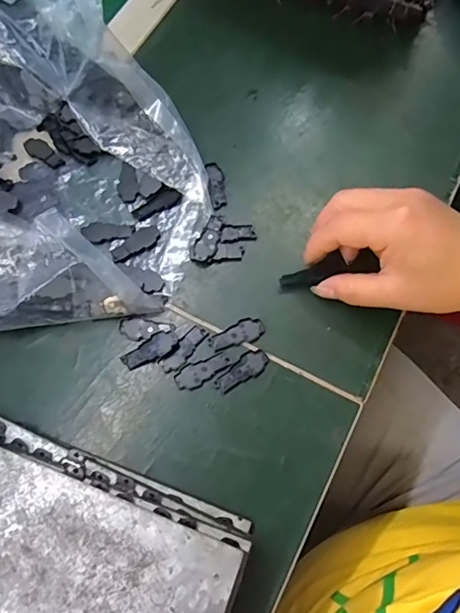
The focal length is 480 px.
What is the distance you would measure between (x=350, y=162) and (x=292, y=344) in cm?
15.6

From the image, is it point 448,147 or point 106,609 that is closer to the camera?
point 106,609

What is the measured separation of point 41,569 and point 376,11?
49.0cm

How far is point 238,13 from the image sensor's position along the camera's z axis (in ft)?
1.469

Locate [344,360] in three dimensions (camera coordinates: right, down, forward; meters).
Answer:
(0.077, 0.036, 0.324)

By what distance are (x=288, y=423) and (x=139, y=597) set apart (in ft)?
0.419

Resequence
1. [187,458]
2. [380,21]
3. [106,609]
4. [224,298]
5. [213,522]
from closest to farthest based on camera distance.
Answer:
[106,609] → [213,522] → [187,458] → [224,298] → [380,21]

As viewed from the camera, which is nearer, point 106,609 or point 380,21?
point 106,609

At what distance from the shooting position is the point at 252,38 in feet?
1.412

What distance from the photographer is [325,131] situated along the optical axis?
1.283ft

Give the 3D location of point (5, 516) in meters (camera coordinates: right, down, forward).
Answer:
(-0.119, 0.112, 0.256)

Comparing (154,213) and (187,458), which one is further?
(154,213)

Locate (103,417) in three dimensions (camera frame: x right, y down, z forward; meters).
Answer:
(-0.081, 0.072, 0.311)

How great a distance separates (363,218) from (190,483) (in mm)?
192

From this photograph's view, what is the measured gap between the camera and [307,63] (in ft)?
1.364

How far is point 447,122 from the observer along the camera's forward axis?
0.387m

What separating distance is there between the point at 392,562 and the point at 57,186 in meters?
0.376

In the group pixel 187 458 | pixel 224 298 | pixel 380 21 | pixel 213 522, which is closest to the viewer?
pixel 213 522

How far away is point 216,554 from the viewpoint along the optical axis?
249mm

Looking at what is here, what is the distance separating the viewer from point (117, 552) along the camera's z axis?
250 mm

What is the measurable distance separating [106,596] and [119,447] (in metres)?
0.084

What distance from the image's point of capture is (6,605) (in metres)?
0.242

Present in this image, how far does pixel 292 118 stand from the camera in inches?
15.66
